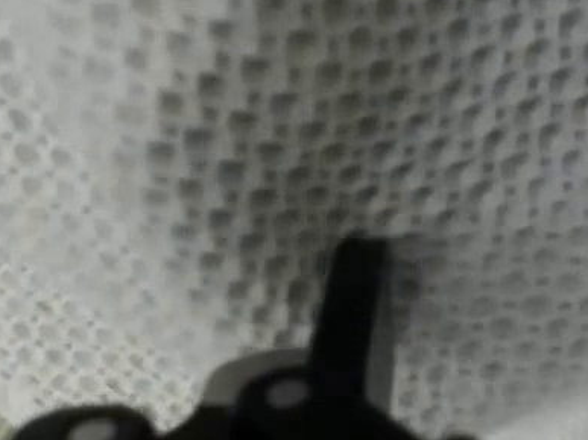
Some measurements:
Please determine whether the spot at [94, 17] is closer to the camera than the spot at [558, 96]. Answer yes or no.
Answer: Yes
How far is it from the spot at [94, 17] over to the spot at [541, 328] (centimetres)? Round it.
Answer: 8 cm
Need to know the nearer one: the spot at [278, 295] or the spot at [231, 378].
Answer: The spot at [231, 378]
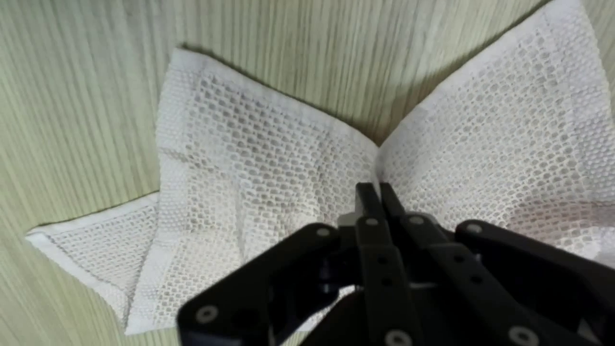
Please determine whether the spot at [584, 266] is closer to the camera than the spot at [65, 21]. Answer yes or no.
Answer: Yes
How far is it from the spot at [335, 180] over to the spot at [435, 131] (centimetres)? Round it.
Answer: 6 cm
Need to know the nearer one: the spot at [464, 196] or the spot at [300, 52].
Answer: The spot at [300, 52]
